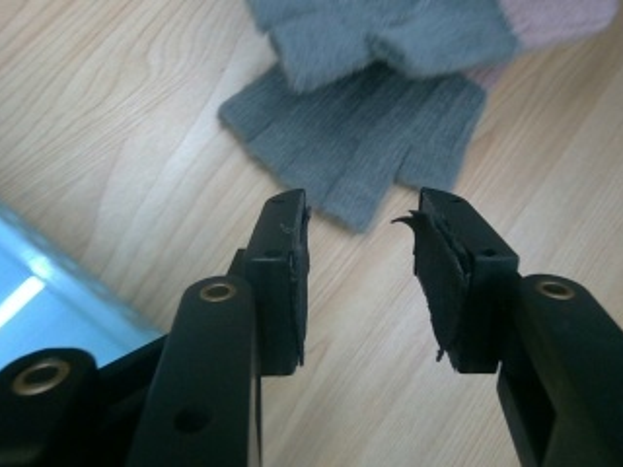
| the spot at column 577, row 181 depth (from camera) | 22.4 cm |
| range to the spot at column 569, row 287 | 7.2 cm |
| foreground pick, the spot at column 228, row 304 vs the spot at column 166, row 84 | the spot at column 228, row 304 |
| camera range to the spot at column 536, row 174 | 22.2 cm |
| the spot at column 135, row 405 observed depth | 6.6 cm |
| camera-to-spot at column 185, row 359 distance | 6.0 cm |
